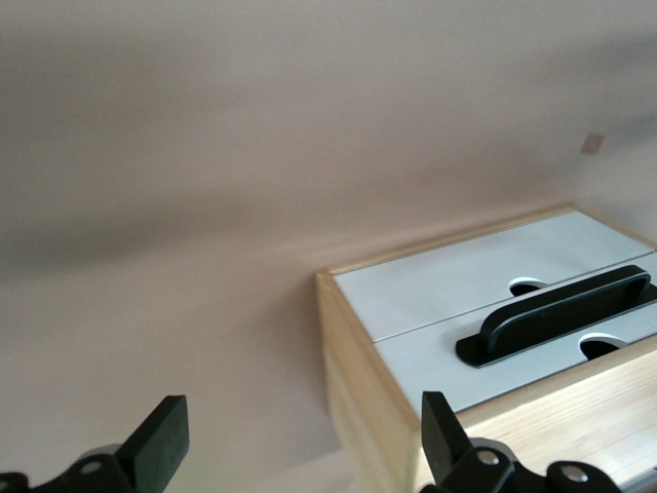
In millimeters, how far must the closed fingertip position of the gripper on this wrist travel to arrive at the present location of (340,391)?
295

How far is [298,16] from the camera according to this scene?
29.3 cm

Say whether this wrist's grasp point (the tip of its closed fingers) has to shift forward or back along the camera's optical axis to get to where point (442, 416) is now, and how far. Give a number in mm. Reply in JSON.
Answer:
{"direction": "back", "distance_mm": 36}

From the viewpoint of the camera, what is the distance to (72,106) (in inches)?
10.71

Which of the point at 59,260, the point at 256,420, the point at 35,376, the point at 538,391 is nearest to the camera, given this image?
the point at 538,391

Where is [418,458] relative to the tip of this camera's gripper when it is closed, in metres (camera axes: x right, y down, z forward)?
(0.067, 0.073, 0.093)

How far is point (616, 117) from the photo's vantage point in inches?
17.91

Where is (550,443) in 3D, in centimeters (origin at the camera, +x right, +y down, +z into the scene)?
(17.6, 15.4, 31.7)

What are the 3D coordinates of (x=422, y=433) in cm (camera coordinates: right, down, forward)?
(3.4, 6.9, 15.0)

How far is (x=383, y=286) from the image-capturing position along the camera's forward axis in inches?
15.24

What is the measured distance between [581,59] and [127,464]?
0.493 meters

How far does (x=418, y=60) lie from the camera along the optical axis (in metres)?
0.341

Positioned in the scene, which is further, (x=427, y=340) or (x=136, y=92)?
(x=427, y=340)

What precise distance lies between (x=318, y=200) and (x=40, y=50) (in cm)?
22.8

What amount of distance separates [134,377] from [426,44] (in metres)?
0.420

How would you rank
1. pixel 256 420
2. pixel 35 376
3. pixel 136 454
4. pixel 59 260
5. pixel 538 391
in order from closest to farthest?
1. pixel 136 454
2. pixel 538 391
3. pixel 59 260
4. pixel 35 376
5. pixel 256 420

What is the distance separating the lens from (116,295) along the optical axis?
352 mm

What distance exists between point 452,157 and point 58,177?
0.345 meters

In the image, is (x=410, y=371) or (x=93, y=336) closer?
(x=410, y=371)

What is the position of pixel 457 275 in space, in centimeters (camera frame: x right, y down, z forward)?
(12.4, 2.5, 39.3)

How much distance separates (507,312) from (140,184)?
301 mm

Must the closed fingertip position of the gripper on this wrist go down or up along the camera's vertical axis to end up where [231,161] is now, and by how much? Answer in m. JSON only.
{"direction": "up", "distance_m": 0.136}

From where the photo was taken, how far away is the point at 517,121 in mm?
409

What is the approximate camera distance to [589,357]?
299mm

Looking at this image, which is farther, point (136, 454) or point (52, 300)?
point (52, 300)

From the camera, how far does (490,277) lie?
1.265ft

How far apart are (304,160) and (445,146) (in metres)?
0.145
